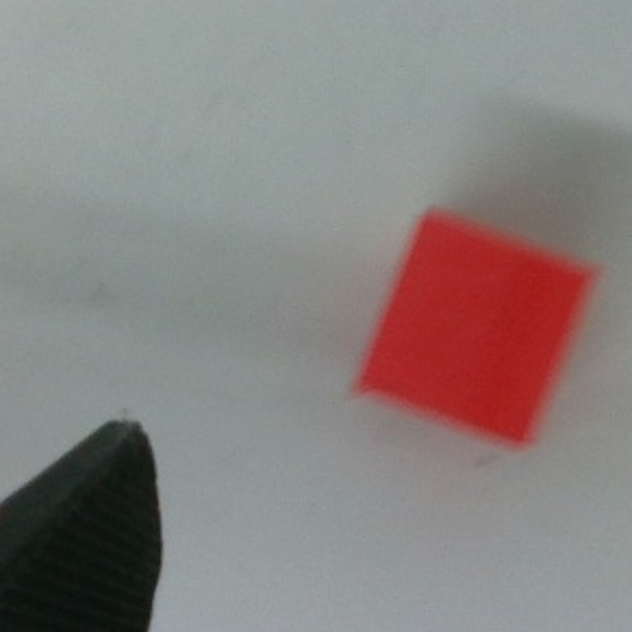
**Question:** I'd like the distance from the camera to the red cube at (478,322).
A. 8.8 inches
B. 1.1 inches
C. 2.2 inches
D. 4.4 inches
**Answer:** A

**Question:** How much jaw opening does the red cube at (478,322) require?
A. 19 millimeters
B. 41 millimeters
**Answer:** B

